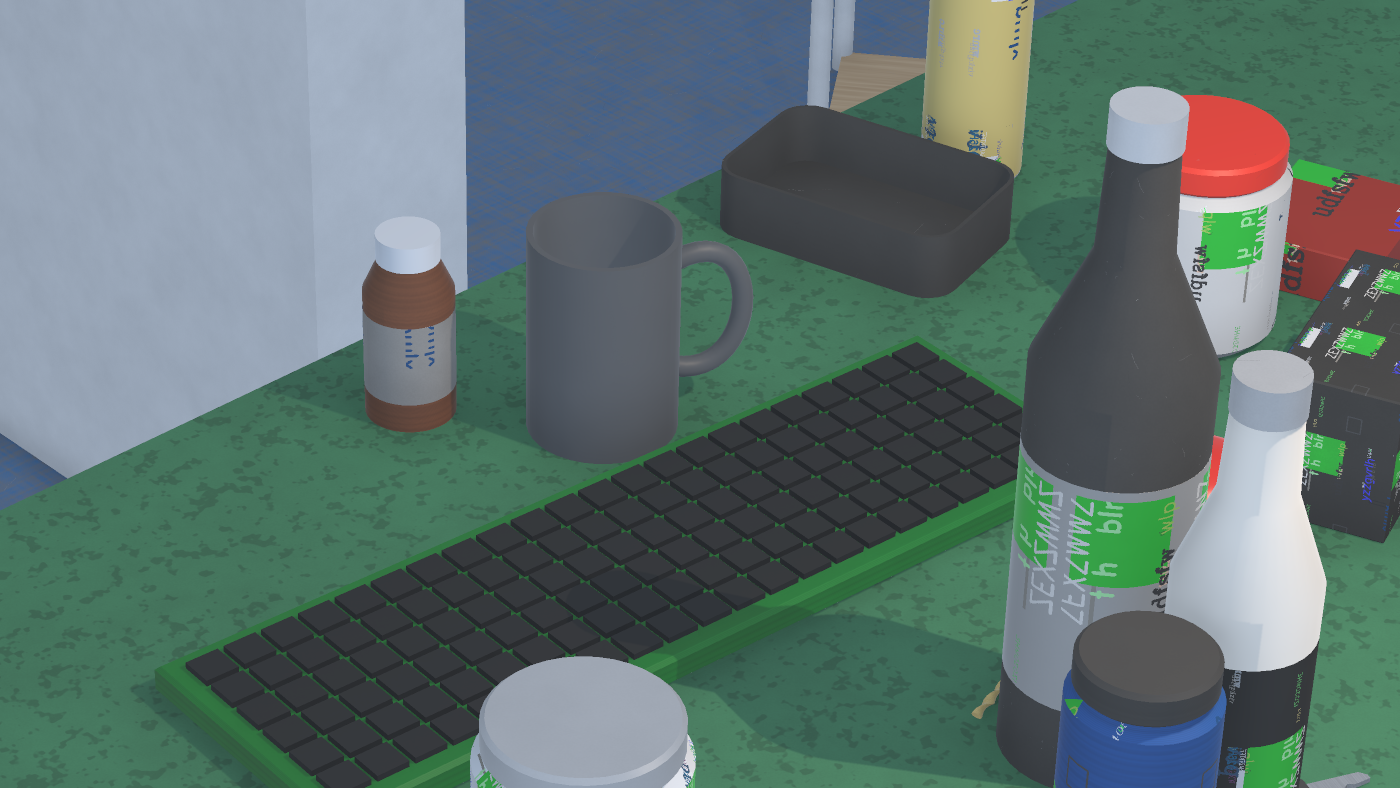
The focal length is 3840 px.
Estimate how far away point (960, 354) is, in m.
1.860
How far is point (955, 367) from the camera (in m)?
1.818
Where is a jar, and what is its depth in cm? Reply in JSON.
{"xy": [1142, 705], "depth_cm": 140.7}
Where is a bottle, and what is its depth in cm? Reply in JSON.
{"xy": [409, 329], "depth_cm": 176.0}
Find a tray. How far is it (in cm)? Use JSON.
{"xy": [866, 200], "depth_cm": 197.7}
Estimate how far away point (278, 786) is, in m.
1.558
